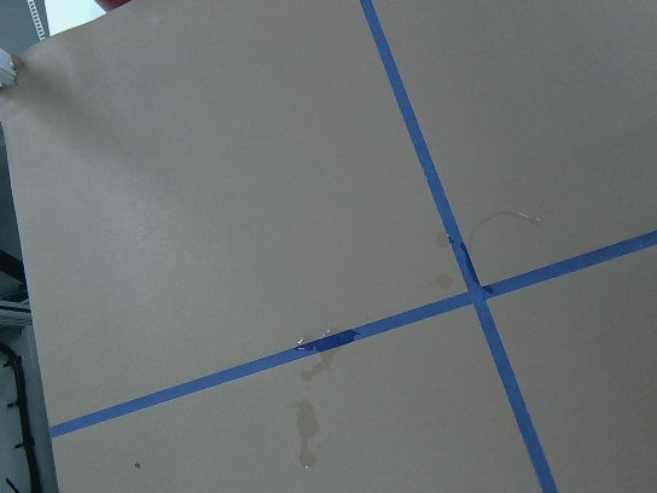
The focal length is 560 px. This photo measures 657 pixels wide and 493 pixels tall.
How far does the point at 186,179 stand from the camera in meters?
0.522

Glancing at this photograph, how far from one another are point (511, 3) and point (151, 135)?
34.6 cm

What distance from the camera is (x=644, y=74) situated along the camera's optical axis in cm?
44.2

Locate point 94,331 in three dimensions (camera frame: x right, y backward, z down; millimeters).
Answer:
(-217, -514, 79)

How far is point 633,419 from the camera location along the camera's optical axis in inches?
15.72

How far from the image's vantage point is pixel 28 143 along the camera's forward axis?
22.58 inches

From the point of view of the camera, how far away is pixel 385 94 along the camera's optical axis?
0.490m

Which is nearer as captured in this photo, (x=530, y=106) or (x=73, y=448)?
(x=530, y=106)

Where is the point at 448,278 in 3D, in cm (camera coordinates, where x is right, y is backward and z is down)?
(9.5, -44.8, 2.5)

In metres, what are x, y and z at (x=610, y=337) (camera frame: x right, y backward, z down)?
(0.203, -0.413, 0.066)

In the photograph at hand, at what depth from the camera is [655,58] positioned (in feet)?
1.450

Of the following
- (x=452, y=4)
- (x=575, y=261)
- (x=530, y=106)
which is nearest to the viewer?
(x=575, y=261)

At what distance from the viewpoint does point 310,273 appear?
47.5 cm

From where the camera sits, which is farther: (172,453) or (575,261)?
(172,453)

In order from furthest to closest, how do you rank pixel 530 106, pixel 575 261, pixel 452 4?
1. pixel 452 4
2. pixel 530 106
3. pixel 575 261

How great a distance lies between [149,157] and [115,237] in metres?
0.083

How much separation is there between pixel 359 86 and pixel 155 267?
0.810ft

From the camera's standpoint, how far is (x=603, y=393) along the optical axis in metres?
0.407

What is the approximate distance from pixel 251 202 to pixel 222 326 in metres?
0.113

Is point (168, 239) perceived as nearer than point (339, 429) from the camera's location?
No

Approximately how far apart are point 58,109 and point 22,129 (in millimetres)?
47

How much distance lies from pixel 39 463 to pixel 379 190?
1.287 metres

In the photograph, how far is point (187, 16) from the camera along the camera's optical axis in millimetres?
556
